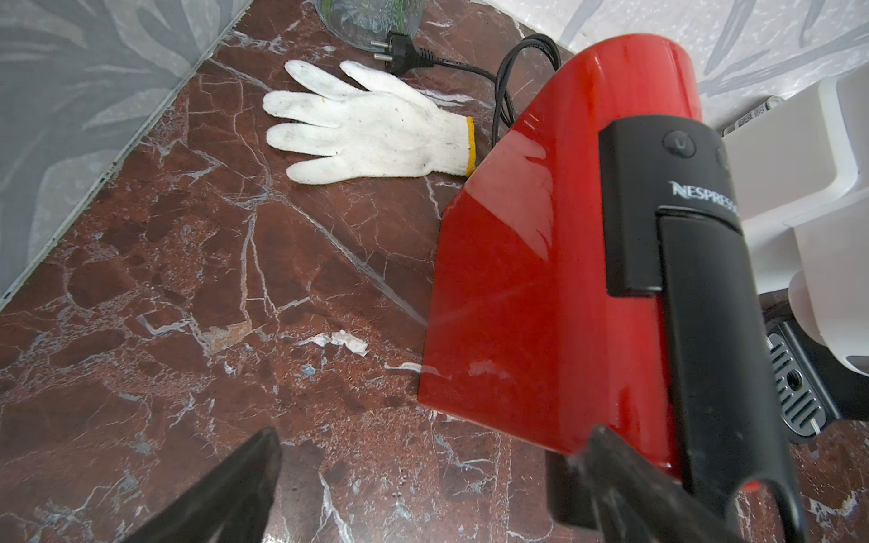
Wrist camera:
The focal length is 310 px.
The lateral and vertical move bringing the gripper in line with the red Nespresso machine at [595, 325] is 6.0cm right and 2.1cm up.
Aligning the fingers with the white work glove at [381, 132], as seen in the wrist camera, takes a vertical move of 6.5cm up.
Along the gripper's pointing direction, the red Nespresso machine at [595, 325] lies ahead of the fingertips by 2.9cm.
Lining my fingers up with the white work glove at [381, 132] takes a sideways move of 5.2cm left.
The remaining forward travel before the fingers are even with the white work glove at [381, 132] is 27.5cm.
